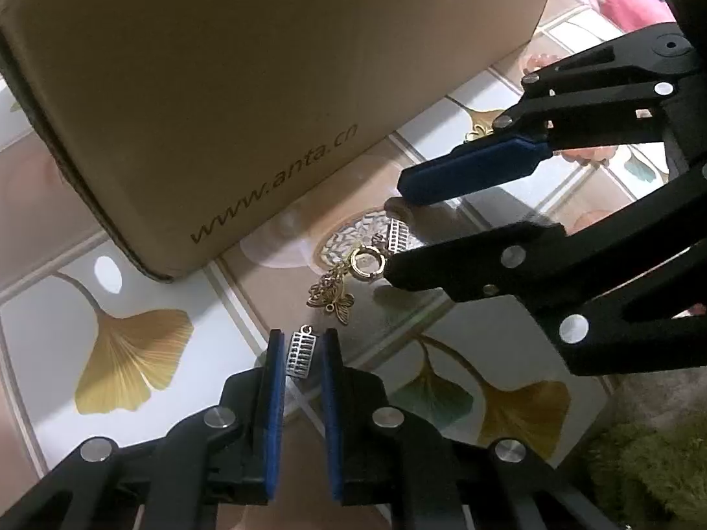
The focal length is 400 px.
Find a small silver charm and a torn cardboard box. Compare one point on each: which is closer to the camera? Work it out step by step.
Small silver charm: at (301, 351), depth ≈ 12.8 cm
Torn cardboard box: at (275, 92), depth ≈ 10.0 cm
Comparison: 10.0 < 12.8
Closer: torn cardboard box
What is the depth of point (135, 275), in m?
0.142
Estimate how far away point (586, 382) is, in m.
0.120
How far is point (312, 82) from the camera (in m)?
0.107
